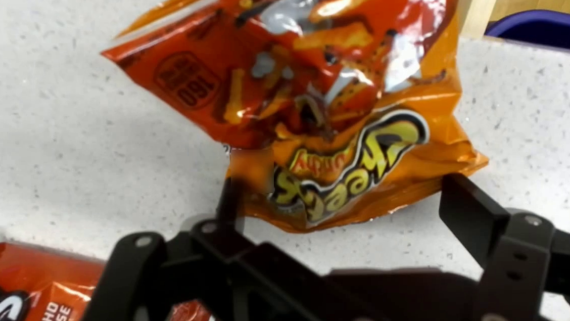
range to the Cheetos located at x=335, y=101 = 11.4 centimetres.
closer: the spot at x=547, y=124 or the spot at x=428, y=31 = The spot at x=428, y=31.
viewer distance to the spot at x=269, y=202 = 14.3 centimetres.
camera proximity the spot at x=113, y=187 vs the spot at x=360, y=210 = The spot at x=360, y=210.
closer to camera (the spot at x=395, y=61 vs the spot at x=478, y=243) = The spot at x=395, y=61.
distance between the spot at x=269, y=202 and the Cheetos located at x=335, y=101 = 5.0 centimetres.
